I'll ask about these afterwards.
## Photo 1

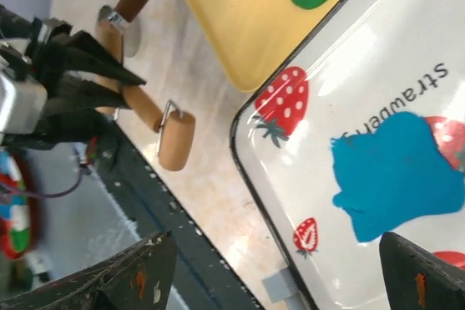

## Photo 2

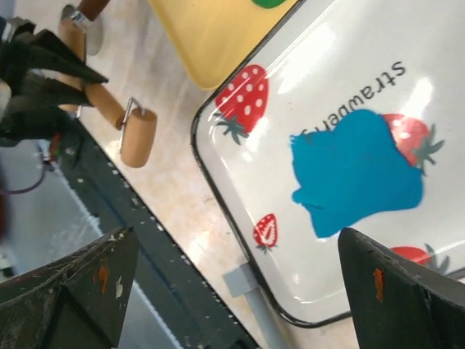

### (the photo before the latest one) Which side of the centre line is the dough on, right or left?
right

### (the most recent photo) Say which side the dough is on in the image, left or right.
right

